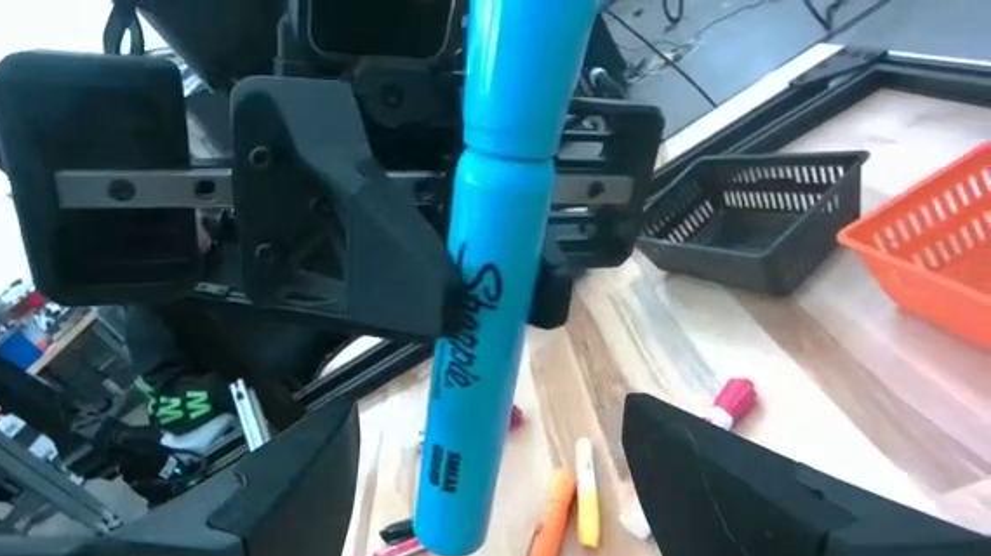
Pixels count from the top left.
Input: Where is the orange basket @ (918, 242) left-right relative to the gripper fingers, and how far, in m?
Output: Approximately 0.28 m right.
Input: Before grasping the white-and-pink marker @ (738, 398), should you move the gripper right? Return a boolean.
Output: True
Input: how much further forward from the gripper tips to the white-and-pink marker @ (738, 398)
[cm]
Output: That'd be 21 cm.
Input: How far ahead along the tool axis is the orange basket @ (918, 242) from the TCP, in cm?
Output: Looks like 23 cm.
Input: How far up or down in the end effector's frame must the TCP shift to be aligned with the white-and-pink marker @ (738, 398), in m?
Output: It's 0.11 m down in the gripper's frame.
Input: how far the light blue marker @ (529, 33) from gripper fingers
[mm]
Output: 66 mm away.
